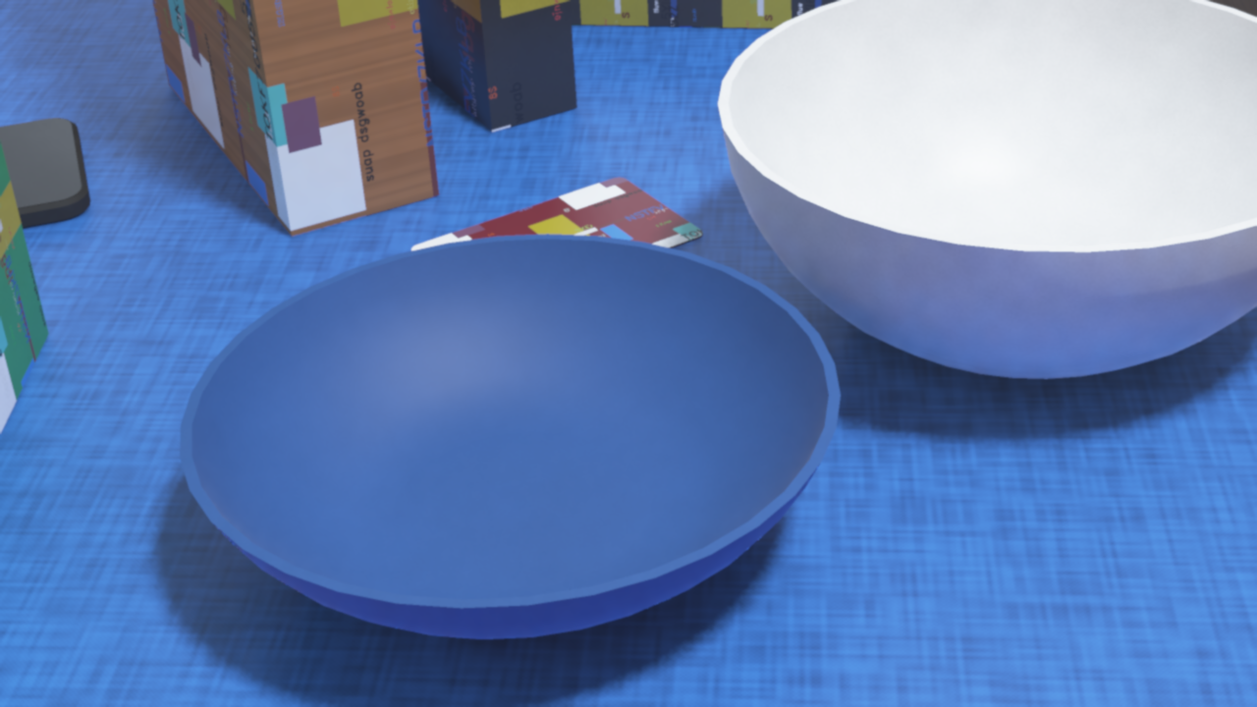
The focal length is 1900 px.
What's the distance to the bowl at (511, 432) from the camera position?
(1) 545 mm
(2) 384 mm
(1) 545 mm
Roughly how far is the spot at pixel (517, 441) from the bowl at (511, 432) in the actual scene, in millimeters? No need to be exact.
5 mm
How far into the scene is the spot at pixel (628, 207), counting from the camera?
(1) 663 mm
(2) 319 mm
(1) 663 mm
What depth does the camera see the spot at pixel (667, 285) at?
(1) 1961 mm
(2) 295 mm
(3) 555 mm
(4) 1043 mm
(3) 555 mm
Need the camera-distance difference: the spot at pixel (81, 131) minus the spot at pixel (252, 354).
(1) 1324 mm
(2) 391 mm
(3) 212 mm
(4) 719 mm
(3) 212 mm
